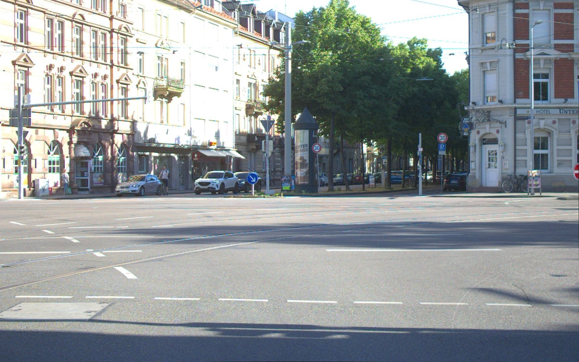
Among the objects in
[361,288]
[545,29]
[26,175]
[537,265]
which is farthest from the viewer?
[26,175]

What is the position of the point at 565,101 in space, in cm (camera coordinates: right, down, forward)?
(1542, -415, 5731)

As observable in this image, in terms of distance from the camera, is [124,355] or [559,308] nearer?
[124,355]

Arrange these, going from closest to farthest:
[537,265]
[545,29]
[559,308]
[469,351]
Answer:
[469,351], [559,308], [537,265], [545,29]

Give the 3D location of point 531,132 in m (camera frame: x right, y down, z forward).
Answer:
(13.56, -2.48, 57.52)

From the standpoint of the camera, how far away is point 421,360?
7.90m

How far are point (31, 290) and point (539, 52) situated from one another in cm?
4923

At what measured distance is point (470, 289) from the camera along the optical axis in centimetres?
1222

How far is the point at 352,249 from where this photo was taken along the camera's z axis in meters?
17.2

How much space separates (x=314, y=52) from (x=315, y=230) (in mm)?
47979

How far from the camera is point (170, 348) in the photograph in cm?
825

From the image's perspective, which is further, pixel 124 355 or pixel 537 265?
pixel 537 265

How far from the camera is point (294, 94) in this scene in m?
61.6

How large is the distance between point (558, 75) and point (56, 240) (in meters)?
49.6

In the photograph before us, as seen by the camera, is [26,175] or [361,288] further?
[26,175]

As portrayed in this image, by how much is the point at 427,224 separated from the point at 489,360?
50.9ft

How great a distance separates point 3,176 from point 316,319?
5144cm

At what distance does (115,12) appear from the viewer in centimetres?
7257

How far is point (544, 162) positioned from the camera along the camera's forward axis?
190 feet

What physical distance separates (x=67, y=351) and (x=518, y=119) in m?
51.9

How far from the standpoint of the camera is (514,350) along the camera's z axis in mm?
8482

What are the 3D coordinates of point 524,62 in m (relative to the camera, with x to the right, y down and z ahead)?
(13.19, -6.32, 57.47)

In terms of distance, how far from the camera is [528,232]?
21392 mm
